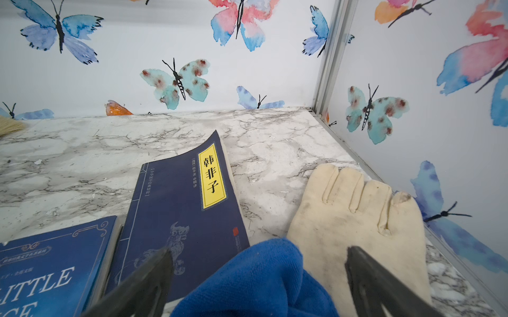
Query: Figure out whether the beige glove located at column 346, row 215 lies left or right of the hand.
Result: right
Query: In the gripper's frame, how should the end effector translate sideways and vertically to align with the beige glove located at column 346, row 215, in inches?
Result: right by 4.2 inches, down by 2.5 inches
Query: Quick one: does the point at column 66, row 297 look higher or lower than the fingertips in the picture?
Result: lower
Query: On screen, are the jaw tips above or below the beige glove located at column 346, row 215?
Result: below
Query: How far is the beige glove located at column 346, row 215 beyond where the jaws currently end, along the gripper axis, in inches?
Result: 3.9 inches
